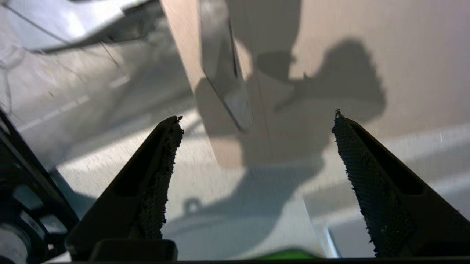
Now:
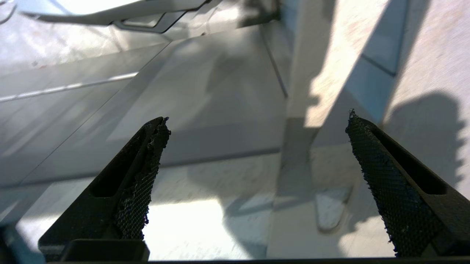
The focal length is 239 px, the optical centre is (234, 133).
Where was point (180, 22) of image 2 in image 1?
[160, 27]
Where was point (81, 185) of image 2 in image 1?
[92, 143]
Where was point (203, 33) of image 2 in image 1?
hidden
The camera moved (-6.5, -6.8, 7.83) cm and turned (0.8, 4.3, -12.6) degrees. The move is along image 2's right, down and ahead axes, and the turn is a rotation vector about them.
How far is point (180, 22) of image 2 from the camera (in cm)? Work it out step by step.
Same point in image 1: (160, 27)
Lens distortion: small
With the camera's turn undone = (160, 27) rotated by (-0.8, -4.3, 12.6) degrees = (166, 13)
Shift in x = 166 - 180 = -14 px
Pixels from centre = 166 - 234 = -68 px
Depth = (focal length * move right - pixels from centre * move ahead) / shift = (239 * (-6.5) - (-68) * 7.83) / (-14) = (-1553.5 - (-532.44)) / (-14) = -1021.06 / (-14) = 72.9 cm
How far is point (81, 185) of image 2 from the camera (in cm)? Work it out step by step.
Same point in image 1: (92, 143)
Lens distortion: small
With the camera's turn undone = (92, 143) rotated by (-0.8, -4.3, 12.6) degrees = (68, 112)
Shift in y = 112 - 185 = -73 px
Pixels from centre = 112 - 133 = -21 px
Depth = (focal length * move down - pixels from centre * move ahead) / shift = (239 * (-6.8) - (-21) * 7.83) / (-73) = (-1625.2 - (-164.43)) / (-73) = -1460.77 / (-73) = 20.0 cm
